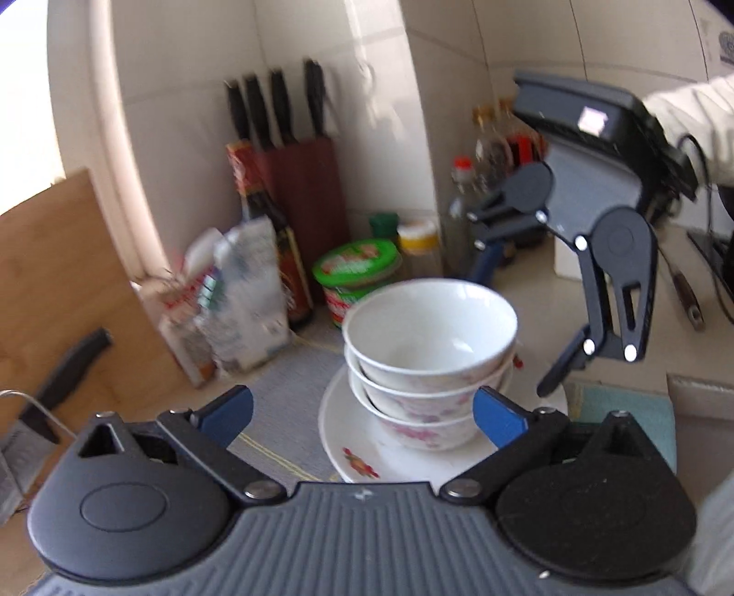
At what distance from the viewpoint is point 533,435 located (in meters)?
0.083

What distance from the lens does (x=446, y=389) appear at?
17.7 centimetres

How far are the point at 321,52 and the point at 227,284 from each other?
34.4cm

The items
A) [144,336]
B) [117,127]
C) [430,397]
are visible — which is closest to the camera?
[430,397]

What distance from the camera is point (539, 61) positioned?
23.00 inches

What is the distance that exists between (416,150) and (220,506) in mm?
423

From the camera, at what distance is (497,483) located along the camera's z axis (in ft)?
0.199

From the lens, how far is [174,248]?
1.258 feet

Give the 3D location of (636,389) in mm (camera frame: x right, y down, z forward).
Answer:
(207, 62, 197)

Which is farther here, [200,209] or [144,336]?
[200,209]

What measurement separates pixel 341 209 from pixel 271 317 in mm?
190

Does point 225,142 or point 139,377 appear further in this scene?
point 225,142

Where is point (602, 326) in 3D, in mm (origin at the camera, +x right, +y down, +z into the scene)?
(120, 9, 144)

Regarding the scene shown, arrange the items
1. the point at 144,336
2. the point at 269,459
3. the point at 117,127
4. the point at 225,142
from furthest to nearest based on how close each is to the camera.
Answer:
the point at 225,142 → the point at 117,127 → the point at 144,336 → the point at 269,459

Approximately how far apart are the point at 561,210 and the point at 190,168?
1.385 feet

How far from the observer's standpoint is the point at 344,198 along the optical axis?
1.613ft

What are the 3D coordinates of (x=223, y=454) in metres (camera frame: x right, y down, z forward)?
(-0.034, 0.036, 0.074)

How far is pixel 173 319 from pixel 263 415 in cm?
16.5

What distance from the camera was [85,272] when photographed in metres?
0.238

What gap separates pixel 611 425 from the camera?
7.7 centimetres

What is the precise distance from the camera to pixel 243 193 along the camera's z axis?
0.356m

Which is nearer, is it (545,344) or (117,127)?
(545,344)

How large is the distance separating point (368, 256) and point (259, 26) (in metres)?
0.441
